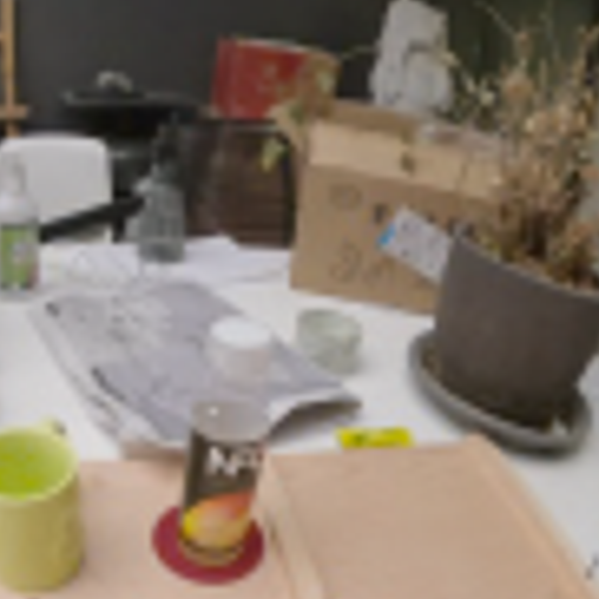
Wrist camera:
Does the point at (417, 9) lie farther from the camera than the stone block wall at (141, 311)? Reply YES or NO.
not in the image
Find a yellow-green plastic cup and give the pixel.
(29, 510)
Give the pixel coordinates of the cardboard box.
(404, 194)
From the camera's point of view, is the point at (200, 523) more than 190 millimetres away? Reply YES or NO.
YES
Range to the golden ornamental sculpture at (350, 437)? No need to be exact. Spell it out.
not in this picture
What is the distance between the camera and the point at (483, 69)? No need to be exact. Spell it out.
two thousand eight hundred ninety-five millimetres
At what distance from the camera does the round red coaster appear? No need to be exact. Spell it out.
three hundred ninety-six millimetres
